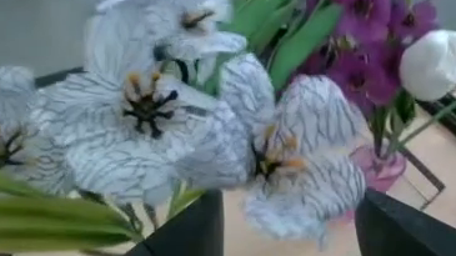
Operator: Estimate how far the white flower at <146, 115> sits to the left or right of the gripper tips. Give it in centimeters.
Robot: 3.8 centimeters to the left
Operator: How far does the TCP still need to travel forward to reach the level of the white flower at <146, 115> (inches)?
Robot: 0.4 inches
